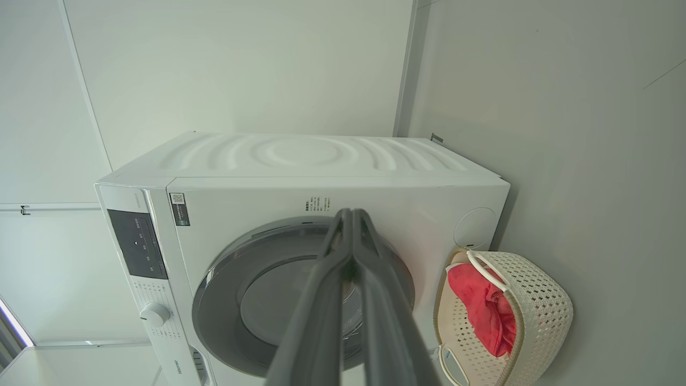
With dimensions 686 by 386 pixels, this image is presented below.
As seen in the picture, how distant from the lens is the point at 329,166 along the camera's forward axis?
0.54m

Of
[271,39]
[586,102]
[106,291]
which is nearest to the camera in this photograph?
[586,102]

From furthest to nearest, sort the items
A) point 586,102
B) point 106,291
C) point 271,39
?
1. point 106,291
2. point 271,39
3. point 586,102

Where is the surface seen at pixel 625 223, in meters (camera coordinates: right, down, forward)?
(0.398, 0.011, 0.353)

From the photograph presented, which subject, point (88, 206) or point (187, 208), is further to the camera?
point (88, 206)

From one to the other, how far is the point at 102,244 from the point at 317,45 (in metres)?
1.10

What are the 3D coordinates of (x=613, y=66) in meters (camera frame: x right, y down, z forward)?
(0.393, -0.216, 0.357)

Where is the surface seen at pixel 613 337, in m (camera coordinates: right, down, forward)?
(0.389, 0.175, 0.357)

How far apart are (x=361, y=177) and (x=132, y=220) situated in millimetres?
405

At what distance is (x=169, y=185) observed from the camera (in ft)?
1.40

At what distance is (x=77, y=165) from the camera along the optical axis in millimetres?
903

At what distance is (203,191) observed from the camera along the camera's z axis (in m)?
0.43

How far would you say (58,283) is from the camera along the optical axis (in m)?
1.05

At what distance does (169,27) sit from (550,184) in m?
1.11

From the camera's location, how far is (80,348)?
113.4 centimetres

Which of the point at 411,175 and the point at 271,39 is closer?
the point at 411,175

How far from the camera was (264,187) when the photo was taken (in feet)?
1.48

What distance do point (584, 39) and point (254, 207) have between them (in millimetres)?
596

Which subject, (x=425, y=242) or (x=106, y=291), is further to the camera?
(x=106, y=291)

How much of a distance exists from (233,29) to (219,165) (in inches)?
23.26

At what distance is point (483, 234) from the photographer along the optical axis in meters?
0.54

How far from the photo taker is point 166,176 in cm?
45.7

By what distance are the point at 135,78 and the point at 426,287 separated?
1.10 metres
